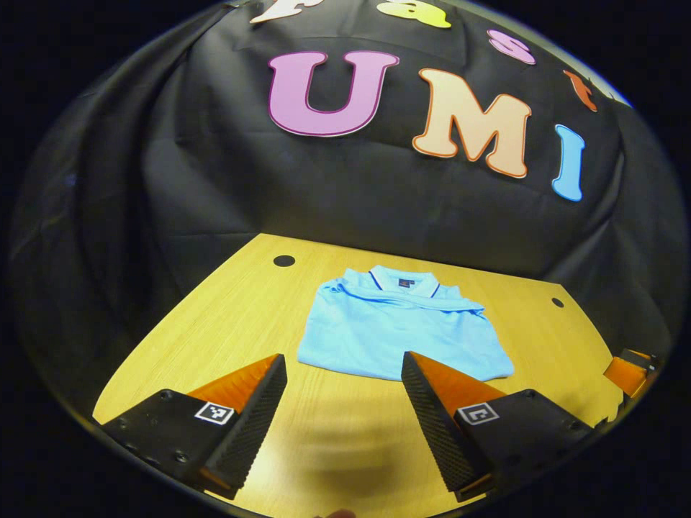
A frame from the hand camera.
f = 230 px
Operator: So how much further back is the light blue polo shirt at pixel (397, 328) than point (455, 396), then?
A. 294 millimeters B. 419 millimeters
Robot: A.
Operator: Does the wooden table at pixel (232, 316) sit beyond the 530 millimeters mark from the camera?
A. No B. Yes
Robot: A.
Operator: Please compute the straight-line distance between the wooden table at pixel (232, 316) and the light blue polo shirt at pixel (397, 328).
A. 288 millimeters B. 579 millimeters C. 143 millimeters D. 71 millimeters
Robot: A.
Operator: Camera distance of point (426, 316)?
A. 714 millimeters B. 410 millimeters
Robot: B.
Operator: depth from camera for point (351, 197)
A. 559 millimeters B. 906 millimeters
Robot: A.
